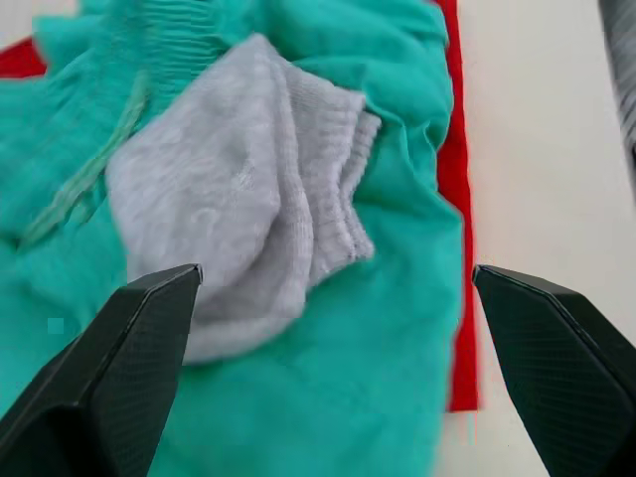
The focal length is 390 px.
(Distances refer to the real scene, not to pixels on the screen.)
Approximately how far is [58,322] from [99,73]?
126 millimetres

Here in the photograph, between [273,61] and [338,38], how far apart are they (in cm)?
3.7

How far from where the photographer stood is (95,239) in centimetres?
16.3

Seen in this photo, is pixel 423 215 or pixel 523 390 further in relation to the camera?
pixel 423 215

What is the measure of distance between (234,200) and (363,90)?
0.07m

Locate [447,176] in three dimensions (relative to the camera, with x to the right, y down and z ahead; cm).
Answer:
(6.0, -2.8, 17.9)

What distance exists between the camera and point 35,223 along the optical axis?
0.17 meters

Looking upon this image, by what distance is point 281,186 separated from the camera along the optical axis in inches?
5.61

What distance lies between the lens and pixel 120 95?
193 millimetres

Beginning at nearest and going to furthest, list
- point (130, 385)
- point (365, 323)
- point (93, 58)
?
1. point (130, 385)
2. point (365, 323)
3. point (93, 58)

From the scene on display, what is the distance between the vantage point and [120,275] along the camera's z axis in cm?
15.6

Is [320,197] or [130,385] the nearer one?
[130,385]

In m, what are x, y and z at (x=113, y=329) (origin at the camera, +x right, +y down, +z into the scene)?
(-0.033, 0.015, 0.064)

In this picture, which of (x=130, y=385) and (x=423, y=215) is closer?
(x=130, y=385)

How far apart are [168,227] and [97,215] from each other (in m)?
0.05

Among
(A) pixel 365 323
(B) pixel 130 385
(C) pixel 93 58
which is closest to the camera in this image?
(B) pixel 130 385

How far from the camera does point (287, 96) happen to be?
0.15 meters

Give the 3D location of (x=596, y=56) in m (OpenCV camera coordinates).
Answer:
(0.145, -0.093, 0.198)

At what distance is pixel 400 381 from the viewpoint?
13.5 centimetres

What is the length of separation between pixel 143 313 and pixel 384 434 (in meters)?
0.10

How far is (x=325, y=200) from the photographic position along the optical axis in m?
0.14

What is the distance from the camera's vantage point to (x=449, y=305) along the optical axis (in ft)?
0.46

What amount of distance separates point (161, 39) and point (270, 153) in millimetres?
103
